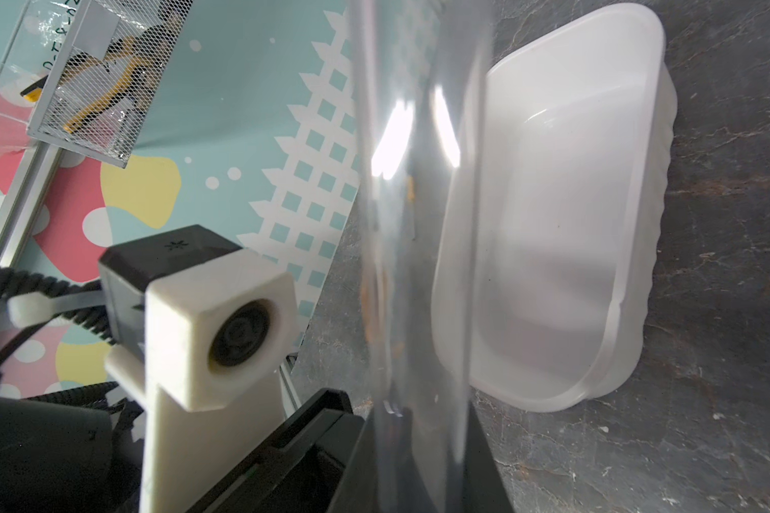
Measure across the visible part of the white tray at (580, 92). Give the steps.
Physical size ≈ 23.9 cm
Opposite edges: (559, 409), (587, 15)
Size in the image = √((587 − 559)² + (409 − 15)²) = 395 px
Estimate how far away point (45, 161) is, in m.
0.460
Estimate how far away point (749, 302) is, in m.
0.178
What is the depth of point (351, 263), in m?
0.569
